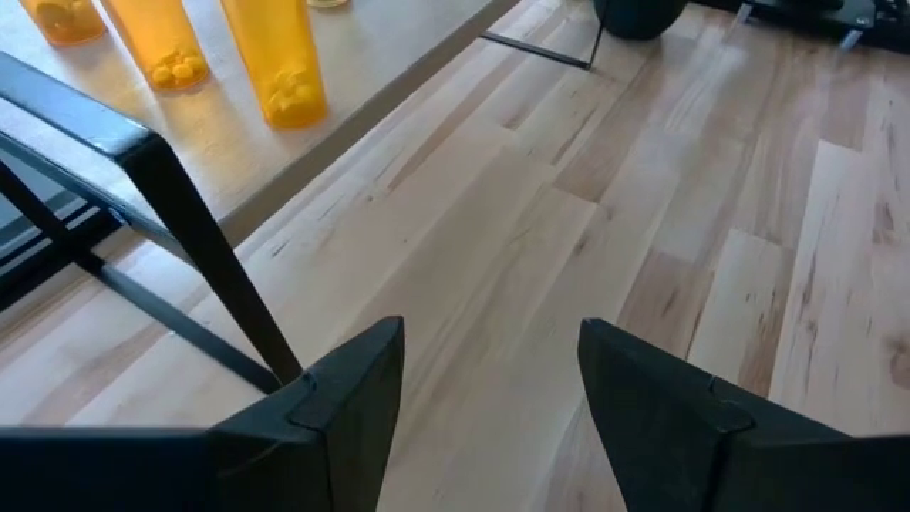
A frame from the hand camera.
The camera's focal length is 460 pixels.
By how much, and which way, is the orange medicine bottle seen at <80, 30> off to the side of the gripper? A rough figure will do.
Left: 167 millimeters

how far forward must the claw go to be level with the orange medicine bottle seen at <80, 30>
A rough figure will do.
~112 millimeters

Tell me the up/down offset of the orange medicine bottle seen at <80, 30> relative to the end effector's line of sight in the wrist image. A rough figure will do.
Up: 80 millimeters

